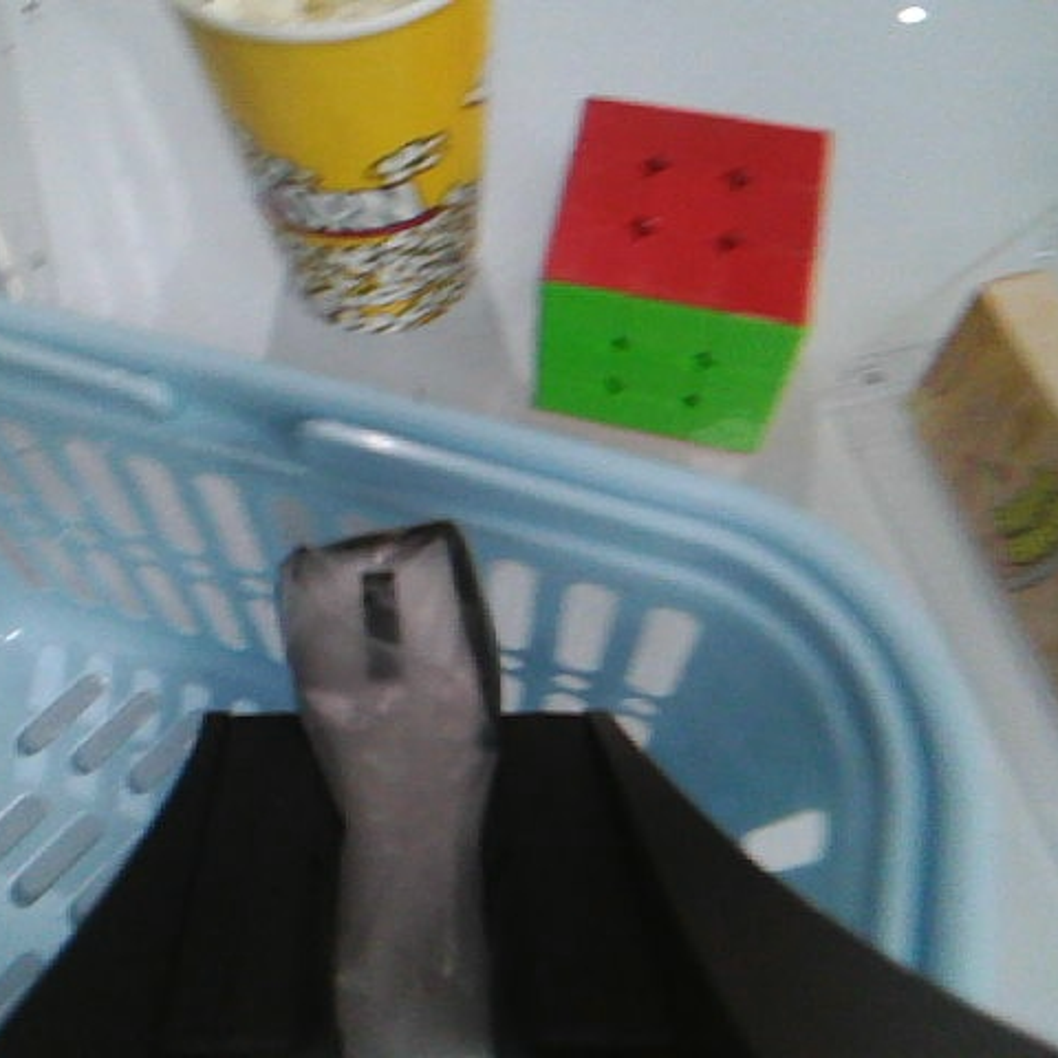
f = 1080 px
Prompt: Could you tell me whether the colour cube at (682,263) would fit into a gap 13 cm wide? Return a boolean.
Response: true

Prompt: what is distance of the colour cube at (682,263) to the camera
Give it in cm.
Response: 36.4 cm, roughly.

